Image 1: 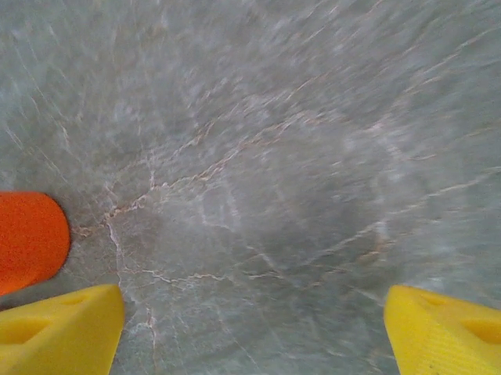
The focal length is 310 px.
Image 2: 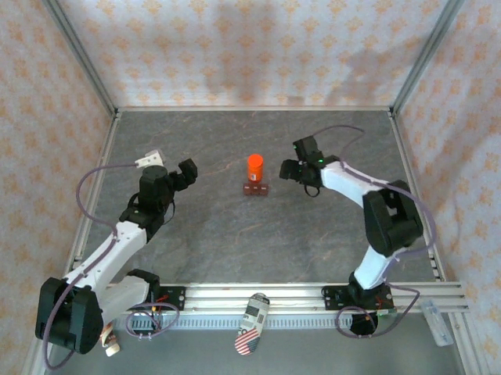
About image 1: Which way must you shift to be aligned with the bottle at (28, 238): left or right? left
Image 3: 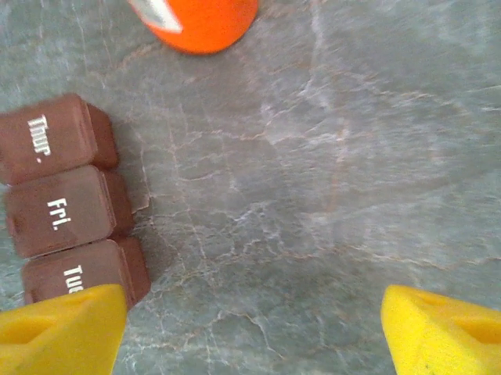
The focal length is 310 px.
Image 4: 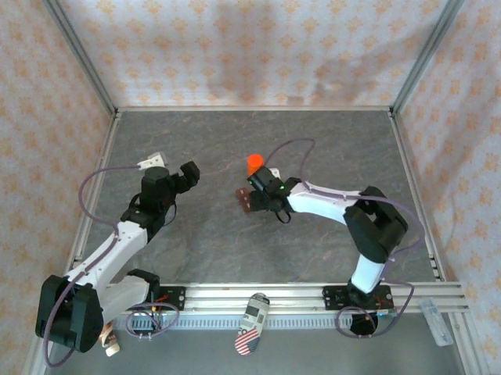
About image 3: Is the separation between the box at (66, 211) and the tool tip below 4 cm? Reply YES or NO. NO
